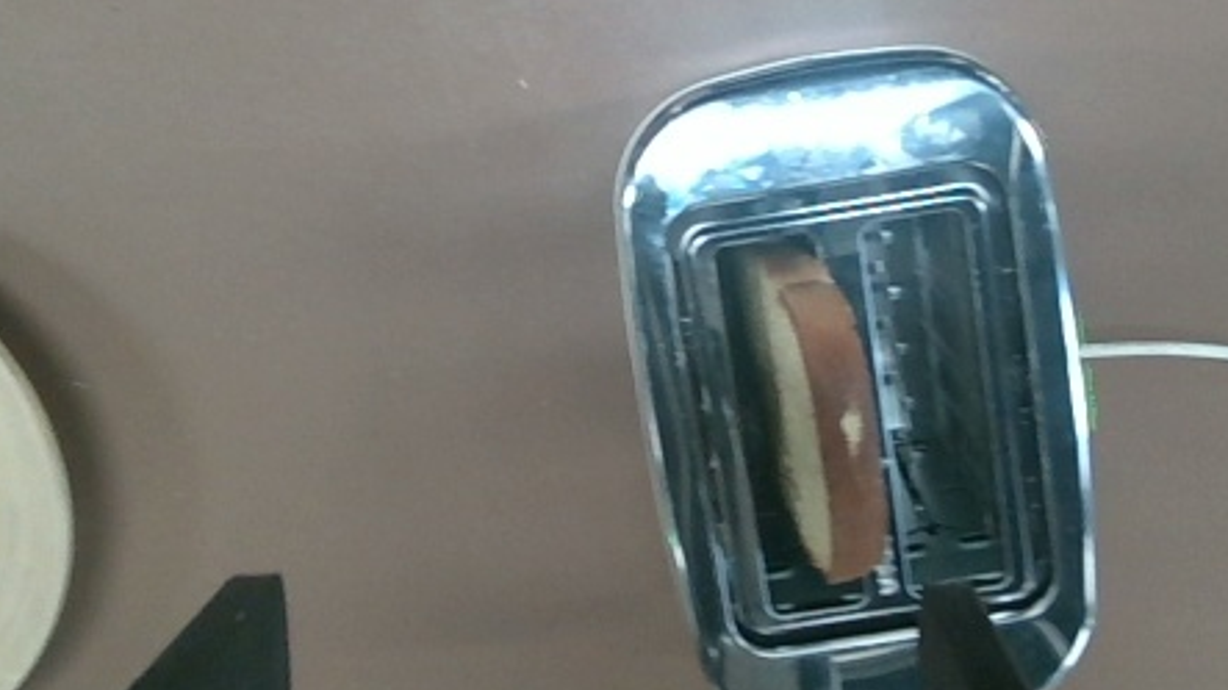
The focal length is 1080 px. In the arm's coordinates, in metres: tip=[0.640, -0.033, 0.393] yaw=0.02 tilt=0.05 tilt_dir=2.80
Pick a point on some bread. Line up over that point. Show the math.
Bread: at (799, 311)
Going straight down, the gripper lands at: (675, 325)
Offset right in the picture ≈ 0.041 m
Offset up in the picture ≈ 0.012 m
Picture right, in the arm's axes = (cos(yaw), sin(yaw)) = (cos(0.02), sin(0.02)) = (1.000, 0.020)
Picture up, in the arm's axes = (-sin(yaw), cos(yaw)) = (-0.020, 1.000)
Move = offset right * picture right + offset up * picture up = 0.041 * (1.000, 0.020) + 0.012 * (-0.020, 1.000) = (0.041, 0.013) m
Goal = tip + move = (0.640, -0.033) + (0.041, 0.013) = (0.681, -0.020) m
Length of the move = sqrt(0.041^2 + 0.013^2) = 0.043 m
Already lined up (within 0.02 m)? 0.043 >= 0.02, so no
